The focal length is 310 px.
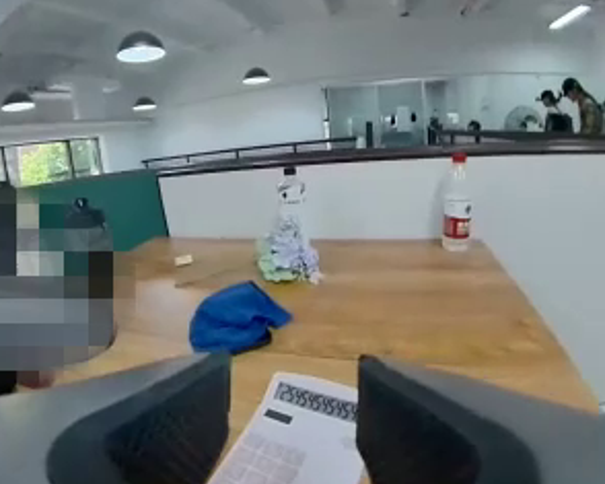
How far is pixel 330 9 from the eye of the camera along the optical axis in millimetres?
4509

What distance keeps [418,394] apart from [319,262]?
62.4cm

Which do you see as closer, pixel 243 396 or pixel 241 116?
pixel 243 396

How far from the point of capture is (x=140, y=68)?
5.070m

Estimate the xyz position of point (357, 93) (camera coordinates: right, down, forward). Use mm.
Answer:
(1021, -2694, 5227)

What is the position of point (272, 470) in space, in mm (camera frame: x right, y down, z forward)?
(-25, 203, 246)

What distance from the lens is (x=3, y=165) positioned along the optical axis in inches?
147.17

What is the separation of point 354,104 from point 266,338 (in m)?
5.647

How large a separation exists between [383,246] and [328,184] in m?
0.211

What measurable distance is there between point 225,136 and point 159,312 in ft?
19.598

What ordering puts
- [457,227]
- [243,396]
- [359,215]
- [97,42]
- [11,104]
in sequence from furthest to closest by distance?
[97,42], [11,104], [359,215], [457,227], [243,396]

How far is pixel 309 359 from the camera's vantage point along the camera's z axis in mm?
411

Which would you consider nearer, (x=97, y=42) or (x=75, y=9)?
(x=75, y=9)

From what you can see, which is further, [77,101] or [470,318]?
[77,101]

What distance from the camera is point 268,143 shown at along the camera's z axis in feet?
19.217

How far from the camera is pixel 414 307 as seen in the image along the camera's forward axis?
1.645 feet

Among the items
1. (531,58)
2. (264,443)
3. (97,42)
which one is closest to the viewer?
(264,443)

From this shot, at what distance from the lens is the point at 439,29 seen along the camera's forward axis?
172.31 inches

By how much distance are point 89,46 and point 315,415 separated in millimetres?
5688

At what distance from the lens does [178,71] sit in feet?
17.988

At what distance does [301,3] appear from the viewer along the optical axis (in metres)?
4.217

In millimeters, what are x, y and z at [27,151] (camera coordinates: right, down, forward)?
(-4682, -1429, 4039)

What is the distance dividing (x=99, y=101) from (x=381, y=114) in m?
5.161
